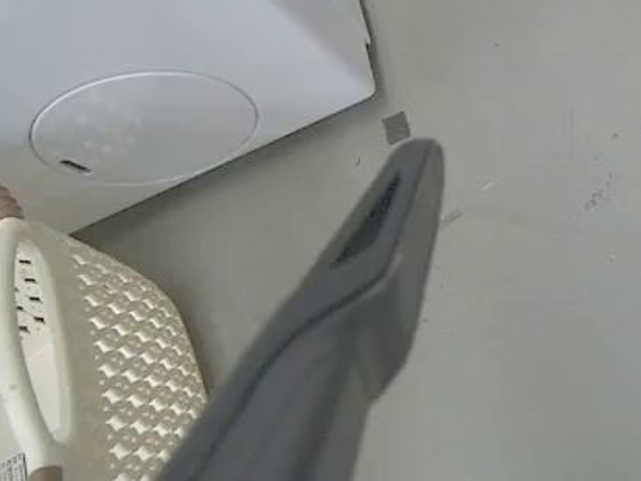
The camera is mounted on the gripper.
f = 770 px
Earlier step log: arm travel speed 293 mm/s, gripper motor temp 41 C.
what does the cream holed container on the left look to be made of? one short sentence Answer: It looks like molded plastic.
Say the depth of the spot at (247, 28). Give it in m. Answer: 0.404
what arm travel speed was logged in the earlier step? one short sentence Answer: The arm travel speed was logged as 293 mm/s.
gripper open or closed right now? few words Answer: can't tell from this view
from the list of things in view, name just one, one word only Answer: Basket
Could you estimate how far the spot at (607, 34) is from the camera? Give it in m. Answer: 0.449
